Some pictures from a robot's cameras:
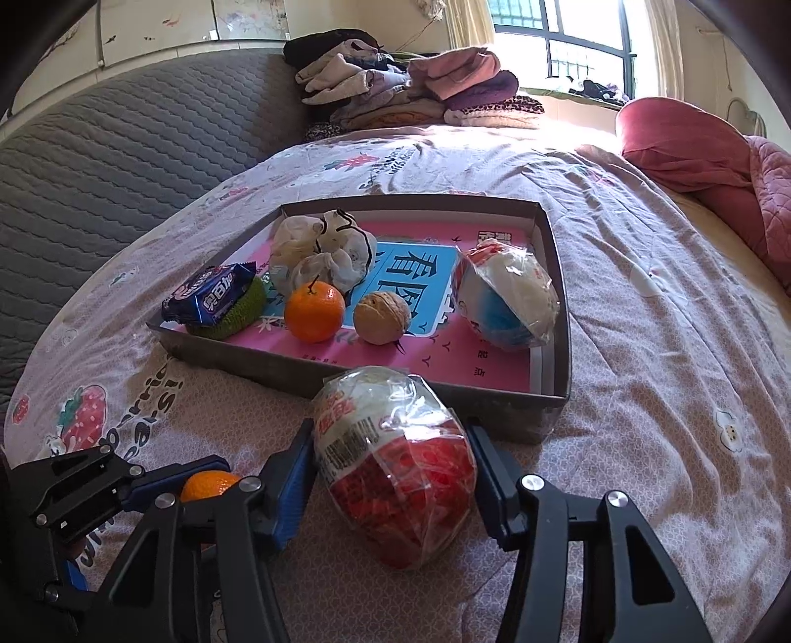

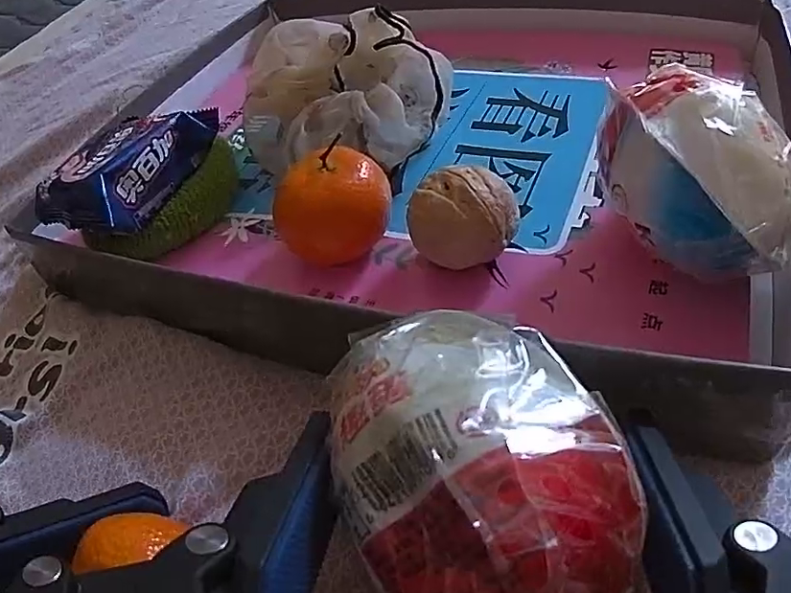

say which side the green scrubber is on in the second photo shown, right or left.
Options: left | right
left

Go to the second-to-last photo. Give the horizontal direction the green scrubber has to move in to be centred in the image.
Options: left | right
right

